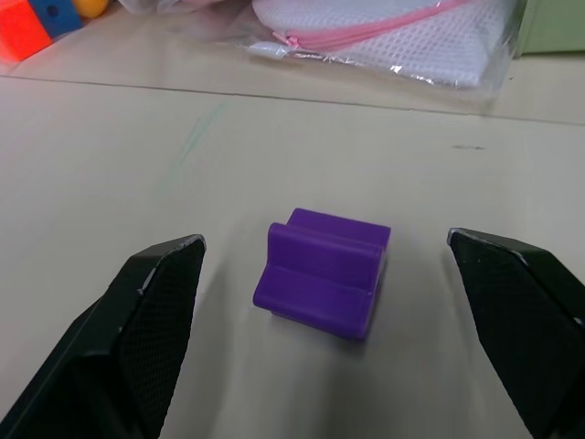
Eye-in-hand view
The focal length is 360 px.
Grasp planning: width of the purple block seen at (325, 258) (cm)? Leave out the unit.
3.0

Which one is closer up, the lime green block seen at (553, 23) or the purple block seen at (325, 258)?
purple block

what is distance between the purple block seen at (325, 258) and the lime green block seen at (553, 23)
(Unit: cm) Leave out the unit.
16.3

